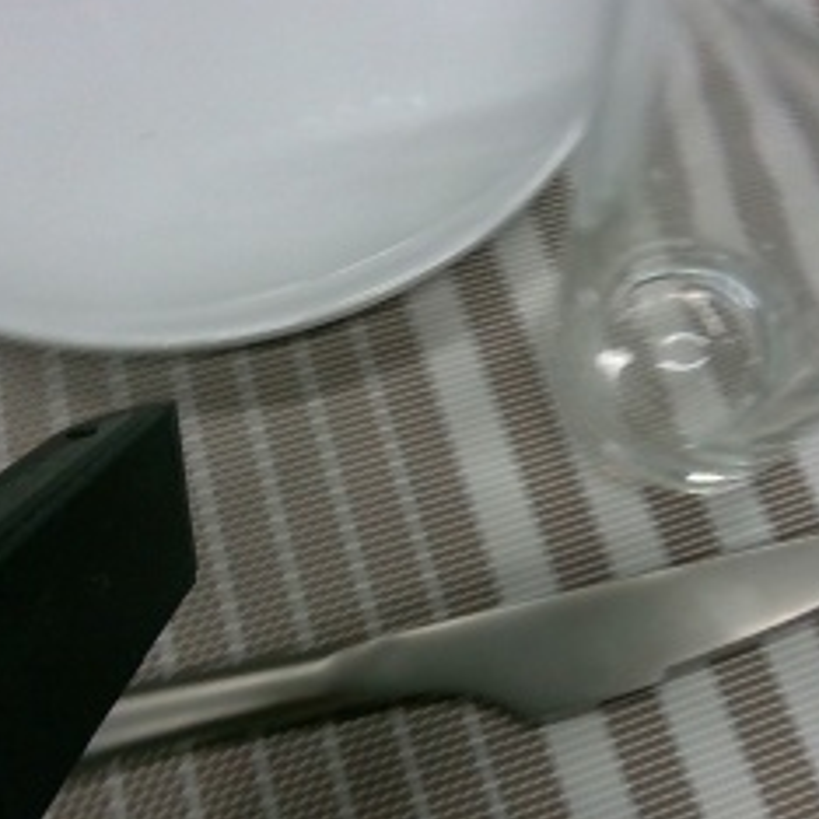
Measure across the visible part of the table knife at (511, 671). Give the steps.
Real size ~ 2.0 cm
Opposite edges: (497, 609), (522, 718)
Size in the image = sqrt((522 - 497)**2 + (718 - 609)**2) = 112 px
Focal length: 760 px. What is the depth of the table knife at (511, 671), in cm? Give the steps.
Distance from the camera = focal length * real size / size in the image = 760 * 2.0 / 112 = 13.6 cm
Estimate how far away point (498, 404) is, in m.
0.161
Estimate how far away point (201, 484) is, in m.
0.153
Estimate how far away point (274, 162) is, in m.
0.175
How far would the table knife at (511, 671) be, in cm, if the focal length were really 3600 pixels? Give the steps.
Distance from the camera = focal length * real size / size in the image = 3600 * 2.0 / 112 = 64.3 cm
